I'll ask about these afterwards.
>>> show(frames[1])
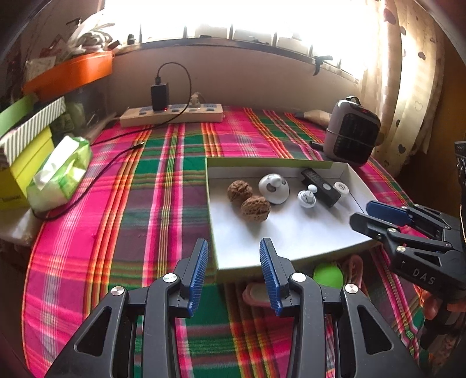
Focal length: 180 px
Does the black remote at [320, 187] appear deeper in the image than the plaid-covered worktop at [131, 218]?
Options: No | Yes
Yes
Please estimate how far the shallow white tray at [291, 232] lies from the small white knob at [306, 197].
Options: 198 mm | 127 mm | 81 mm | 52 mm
52 mm
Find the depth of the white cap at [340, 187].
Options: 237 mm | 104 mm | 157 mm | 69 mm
237 mm
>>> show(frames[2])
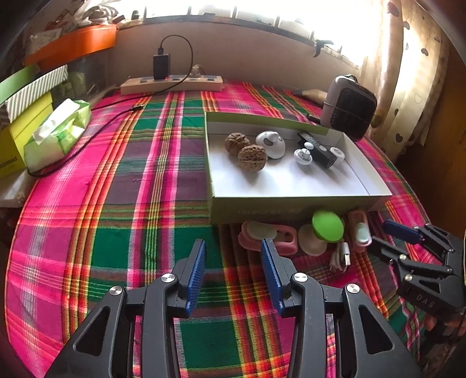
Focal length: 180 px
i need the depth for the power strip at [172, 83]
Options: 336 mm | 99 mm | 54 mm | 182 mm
336 mm
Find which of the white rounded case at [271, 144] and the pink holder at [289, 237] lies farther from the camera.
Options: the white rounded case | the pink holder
the white rounded case
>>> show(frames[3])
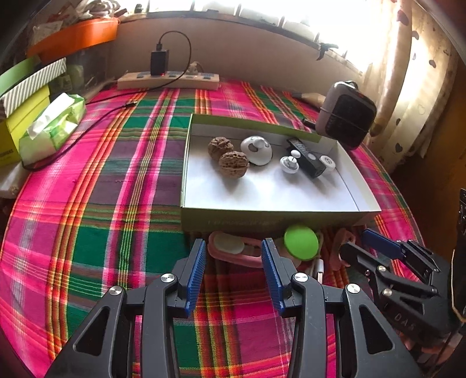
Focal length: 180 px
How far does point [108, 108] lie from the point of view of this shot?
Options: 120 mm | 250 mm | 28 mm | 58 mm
250 mm
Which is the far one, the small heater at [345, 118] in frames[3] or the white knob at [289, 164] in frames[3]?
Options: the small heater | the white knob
the small heater
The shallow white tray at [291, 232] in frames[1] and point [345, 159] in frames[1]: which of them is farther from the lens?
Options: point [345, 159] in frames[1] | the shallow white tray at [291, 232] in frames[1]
point [345, 159] in frames[1]
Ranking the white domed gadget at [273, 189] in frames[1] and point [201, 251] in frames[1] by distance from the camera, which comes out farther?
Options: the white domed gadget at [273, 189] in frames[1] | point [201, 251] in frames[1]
the white domed gadget at [273, 189] in frames[1]
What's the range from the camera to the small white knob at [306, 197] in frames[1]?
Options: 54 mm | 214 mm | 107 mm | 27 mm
214 mm
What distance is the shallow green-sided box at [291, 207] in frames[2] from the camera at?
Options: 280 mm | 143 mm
143 mm
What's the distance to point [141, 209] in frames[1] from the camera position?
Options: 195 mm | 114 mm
195 mm
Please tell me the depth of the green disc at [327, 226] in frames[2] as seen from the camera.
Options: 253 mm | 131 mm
131 mm
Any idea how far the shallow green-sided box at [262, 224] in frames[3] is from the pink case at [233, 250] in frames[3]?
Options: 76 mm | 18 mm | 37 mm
37 mm
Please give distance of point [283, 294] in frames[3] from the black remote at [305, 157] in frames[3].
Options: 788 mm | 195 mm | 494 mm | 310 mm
195 mm
